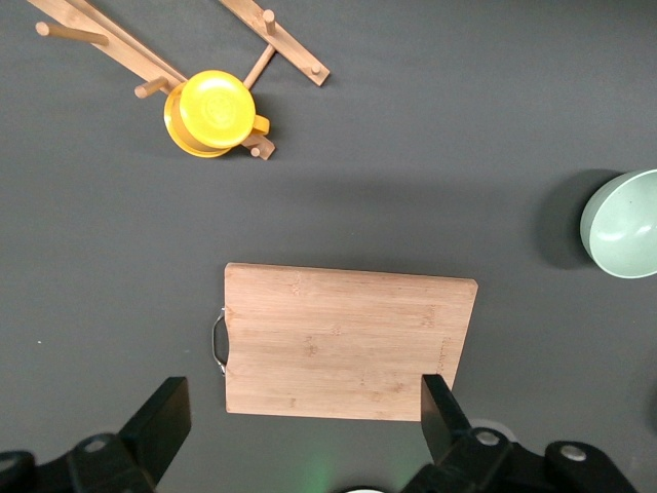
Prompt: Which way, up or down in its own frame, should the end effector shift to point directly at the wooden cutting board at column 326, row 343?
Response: Down.

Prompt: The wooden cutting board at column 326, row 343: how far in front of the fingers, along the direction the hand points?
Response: 38.1 cm.

